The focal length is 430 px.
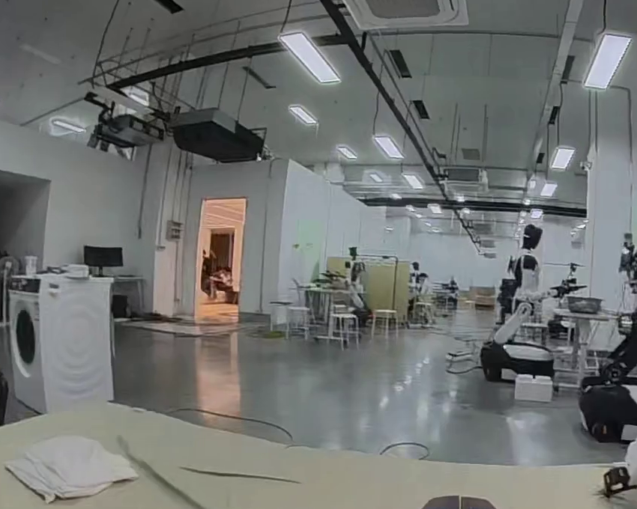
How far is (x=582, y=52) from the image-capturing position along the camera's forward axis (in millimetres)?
4997

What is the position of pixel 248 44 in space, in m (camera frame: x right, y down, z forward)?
(-1.191, -3.010, 5.857)

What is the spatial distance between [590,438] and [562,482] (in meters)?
1.79

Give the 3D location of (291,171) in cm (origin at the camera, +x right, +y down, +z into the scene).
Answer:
(-50.0, -141.9, 742.7)

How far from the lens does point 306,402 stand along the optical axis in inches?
121.94

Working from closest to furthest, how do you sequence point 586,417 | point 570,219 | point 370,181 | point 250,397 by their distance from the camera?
point 586,417
point 250,397
point 570,219
point 370,181

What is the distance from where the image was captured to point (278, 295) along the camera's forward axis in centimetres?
720.3

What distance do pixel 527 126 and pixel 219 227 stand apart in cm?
588.8

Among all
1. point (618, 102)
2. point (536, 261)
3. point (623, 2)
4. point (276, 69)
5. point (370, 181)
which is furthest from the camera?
point (370, 181)

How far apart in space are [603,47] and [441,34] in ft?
9.95

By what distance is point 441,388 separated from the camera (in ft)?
11.26

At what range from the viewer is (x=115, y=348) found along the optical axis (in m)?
4.88

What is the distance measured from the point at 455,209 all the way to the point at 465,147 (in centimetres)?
137.4

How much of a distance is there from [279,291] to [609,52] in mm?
5852

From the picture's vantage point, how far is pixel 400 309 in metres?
6.78

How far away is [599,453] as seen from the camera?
5.821 feet

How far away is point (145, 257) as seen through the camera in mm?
7420

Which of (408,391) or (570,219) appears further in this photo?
(570,219)

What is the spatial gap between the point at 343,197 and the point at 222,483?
23.666 feet

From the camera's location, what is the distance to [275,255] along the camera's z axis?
7321 mm

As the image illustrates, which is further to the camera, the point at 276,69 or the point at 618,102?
the point at 276,69

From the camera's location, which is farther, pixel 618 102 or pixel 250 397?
pixel 618 102

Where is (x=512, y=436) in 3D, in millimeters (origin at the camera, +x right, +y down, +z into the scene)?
(1118, 1098, 2190)
